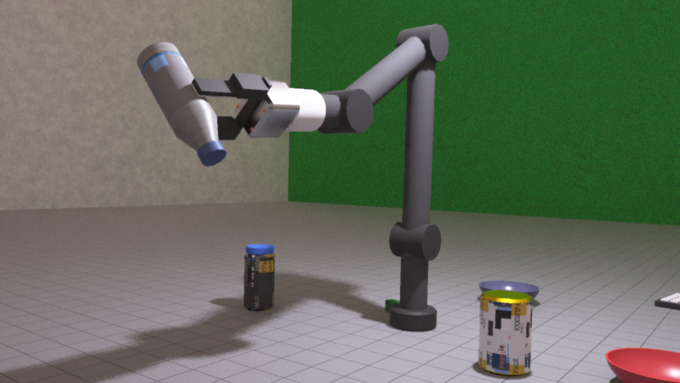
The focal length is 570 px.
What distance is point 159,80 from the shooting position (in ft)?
2.190

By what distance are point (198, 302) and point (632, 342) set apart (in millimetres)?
847

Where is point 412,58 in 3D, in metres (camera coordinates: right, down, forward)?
(0.126, -0.231, 1.000)

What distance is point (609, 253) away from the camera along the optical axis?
2.235 meters

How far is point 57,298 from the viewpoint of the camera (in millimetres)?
1235

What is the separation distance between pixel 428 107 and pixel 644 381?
21.88 inches

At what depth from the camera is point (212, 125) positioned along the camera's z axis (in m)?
0.656

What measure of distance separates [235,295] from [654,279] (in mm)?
1204

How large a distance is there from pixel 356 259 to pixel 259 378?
1141 millimetres

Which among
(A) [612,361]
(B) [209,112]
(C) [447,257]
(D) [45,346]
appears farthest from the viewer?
(C) [447,257]

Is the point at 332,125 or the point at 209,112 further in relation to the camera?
the point at 332,125

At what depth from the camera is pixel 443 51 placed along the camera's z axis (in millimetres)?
1056

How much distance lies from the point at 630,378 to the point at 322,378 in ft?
1.313

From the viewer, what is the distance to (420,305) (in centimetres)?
105.3

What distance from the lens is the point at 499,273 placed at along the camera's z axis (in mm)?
1704

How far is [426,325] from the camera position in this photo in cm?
103.9

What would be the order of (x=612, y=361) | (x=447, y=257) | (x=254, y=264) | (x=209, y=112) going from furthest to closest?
(x=447, y=257) → (x=254, y=264) → (x=612, y=361) → (x=209, y=112)

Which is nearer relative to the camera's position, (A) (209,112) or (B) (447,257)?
(A) (209,112)

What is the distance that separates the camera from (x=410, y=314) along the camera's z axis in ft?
3.394

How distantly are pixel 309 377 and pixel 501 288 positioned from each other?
706 mm

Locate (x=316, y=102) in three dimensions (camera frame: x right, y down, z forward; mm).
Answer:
(-34, -125, 812)

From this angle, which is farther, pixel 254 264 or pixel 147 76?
pixel 254 264

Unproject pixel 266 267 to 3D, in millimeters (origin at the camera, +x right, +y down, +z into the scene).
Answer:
(-148, 153, 1160)
